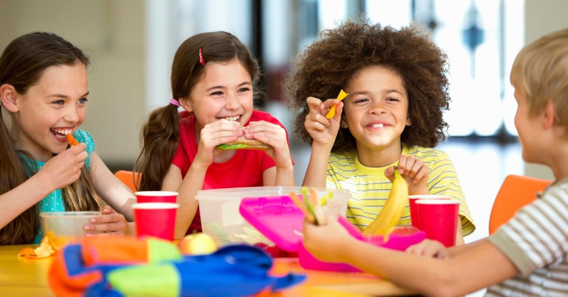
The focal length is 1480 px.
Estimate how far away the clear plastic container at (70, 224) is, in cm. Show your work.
Edges: (39, 214), (101, 214)
Physical span ≈ 10.6 cm
Span in the image = 101 - 39 = 62 px
Depth = focal length × physical span / span in the image = 1480 × 10.6 / 62 = 253.0 cm
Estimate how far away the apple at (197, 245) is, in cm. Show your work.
Edges: (178, 247), (215, 241)
Physical span ≈ 5.7 cm
Span in the image = √((215 - 178)² + (247 - 241)²) = 37 px
Depth = focal length × physical span / span in the image = 1480 × 5.7 / 37 = 228.0 cm
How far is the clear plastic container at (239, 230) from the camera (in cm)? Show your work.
Edges: (199, 214), (345, 214)
Physical span ≈ 24.6 cm
Span in the image = 345 - 199 = 146 px
Depth = focal length × physical span / span in the image = 1480 × 24.6 / 146 = 249.4 cm
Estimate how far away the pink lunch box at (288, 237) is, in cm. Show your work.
Edges: (241, 199), (415, 244)
Physical span ≈ 28.9 cm
Span in the image = √((415 - 241)² + (244 - 199)²) = 180 px
Depth = focal length × physical span / span in the image = 1480 × 28.9 / 180 = 237.6 cm
